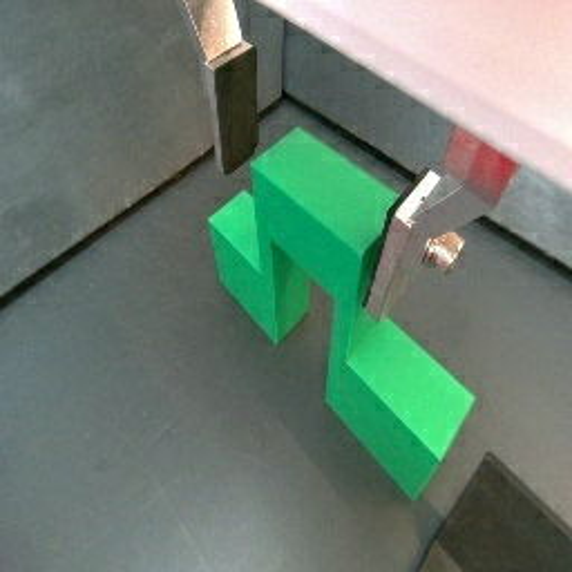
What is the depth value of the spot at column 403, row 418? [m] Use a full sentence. The depth of the spot at column 403, row 418 is 0.15 meters.
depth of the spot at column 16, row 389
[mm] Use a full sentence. The distance from the camera to the spot at column 16, row 389 is 216 millimeters.
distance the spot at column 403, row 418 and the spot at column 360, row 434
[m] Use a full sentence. Going straight from the spot at column 403, row 418 to the spot at column 360, row 434 covers 0.04 meters.
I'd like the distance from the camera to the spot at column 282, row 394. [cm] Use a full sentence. From the lens, the spot at column 282, row 394 is about 21 centimeters away.
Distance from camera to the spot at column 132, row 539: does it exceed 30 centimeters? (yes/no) no
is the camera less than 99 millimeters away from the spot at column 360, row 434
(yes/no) no
